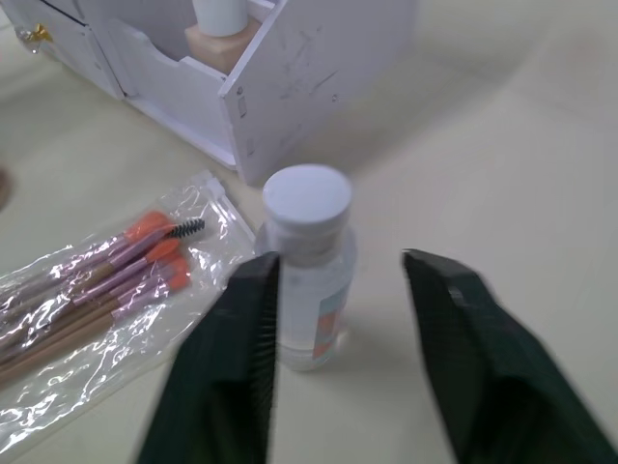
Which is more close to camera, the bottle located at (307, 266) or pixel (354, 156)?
The bottle located at (307, 266).
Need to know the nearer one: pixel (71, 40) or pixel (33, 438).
Pixel (33, 438).
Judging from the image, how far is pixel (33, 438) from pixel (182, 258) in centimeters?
About 9.8 cm.
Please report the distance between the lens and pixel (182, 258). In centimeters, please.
About 20.2 cm.
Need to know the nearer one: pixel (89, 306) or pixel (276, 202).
Pixel (276, 202).
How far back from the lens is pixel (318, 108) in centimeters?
About 24.7 cm.
